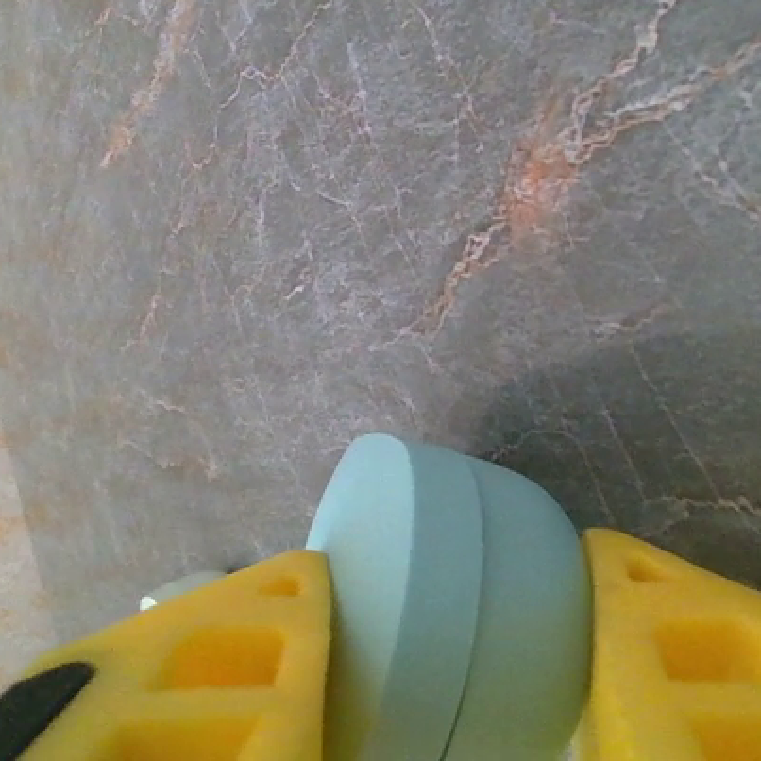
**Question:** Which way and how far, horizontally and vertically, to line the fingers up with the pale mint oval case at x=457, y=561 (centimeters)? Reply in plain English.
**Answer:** 0.1 centimetres left and 1.7 centimetres up should do it.

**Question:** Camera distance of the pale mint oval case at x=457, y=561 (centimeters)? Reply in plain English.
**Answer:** Depth: 7.4 centimetres.

